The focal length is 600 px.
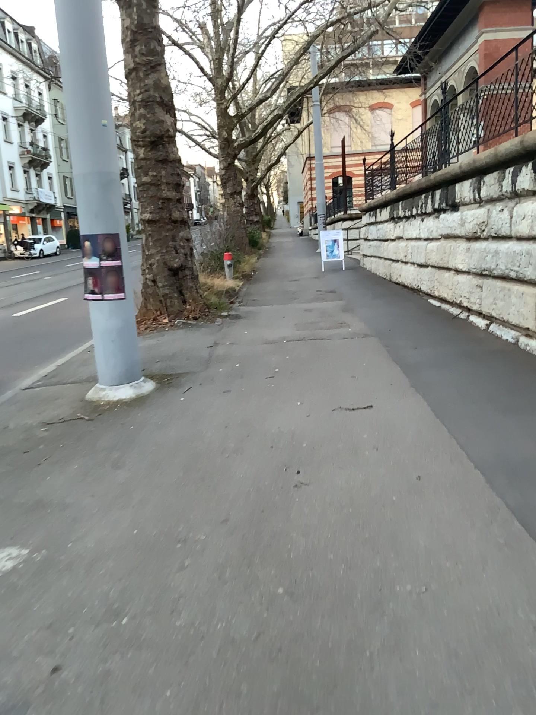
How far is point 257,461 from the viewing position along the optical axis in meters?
3.83

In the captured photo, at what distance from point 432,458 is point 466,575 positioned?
1.24 meters

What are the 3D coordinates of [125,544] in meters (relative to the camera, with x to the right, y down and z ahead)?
(-0.70, 0.97, 2.96)

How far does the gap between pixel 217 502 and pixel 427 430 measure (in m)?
1.63

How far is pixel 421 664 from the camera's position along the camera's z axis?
79.1 inches

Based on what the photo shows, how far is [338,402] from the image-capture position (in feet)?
15.9

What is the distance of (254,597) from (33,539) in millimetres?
1338

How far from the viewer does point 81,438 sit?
453 cm

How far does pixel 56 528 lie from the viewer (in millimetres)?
3203

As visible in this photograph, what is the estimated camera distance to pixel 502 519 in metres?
2.90

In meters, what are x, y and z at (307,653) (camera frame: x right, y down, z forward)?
(0.14, 1.07, 2.11)

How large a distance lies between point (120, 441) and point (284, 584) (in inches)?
87.7

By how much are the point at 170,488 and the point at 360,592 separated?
148 centimetres

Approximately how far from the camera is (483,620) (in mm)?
2195

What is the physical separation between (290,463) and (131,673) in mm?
1813

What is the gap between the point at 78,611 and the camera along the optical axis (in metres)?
2.47

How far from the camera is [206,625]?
231 cm

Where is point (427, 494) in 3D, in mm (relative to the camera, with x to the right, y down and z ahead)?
(863, 779, 3203)
